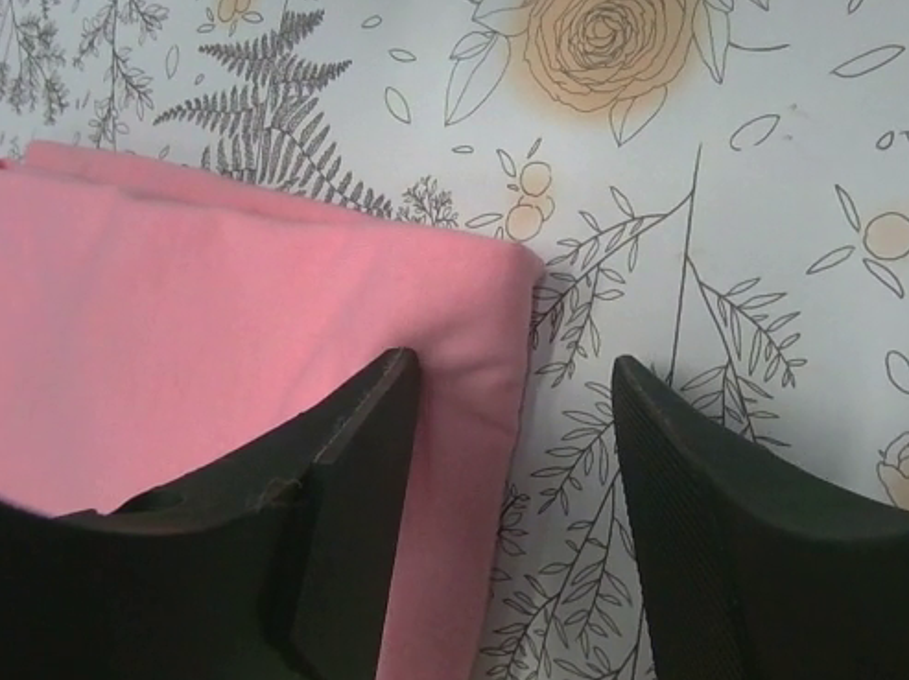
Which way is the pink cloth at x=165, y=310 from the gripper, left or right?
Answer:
left
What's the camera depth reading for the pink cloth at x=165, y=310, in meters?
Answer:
0.189 m
